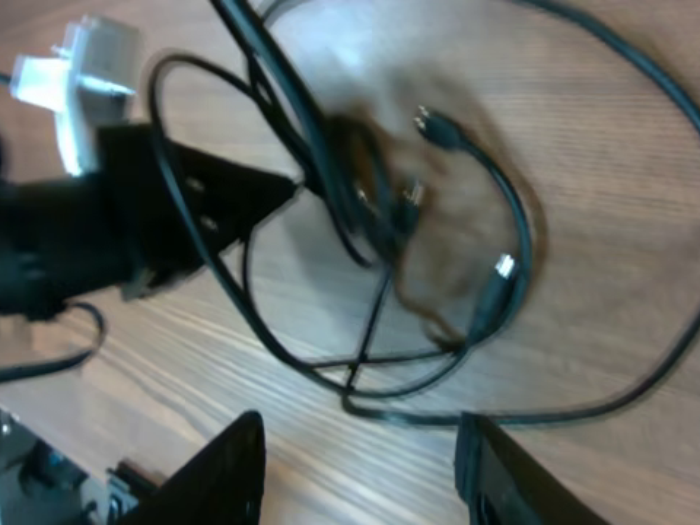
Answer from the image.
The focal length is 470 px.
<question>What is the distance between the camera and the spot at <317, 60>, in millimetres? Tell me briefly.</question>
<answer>Measured from the camera, the spot at <317, 60> is 296 millimetres away.</answer>
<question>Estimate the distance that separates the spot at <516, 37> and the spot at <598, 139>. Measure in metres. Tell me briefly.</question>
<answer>distance from the spot at <516, 37> to the spot at <598, 139> is roughly 0.06 metres</answer>
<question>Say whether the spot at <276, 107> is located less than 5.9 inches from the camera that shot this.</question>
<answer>no</answer>
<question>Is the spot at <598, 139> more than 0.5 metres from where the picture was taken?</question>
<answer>no</answer>
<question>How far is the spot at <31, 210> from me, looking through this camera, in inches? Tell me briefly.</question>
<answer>In camera coordinates, the spot at <31, 210> has a depth of 8 inches.</answer>
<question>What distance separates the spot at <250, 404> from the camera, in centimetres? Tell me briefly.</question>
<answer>The range from the camera to the spot at <250, 404> is 40 centimetres.</answer>
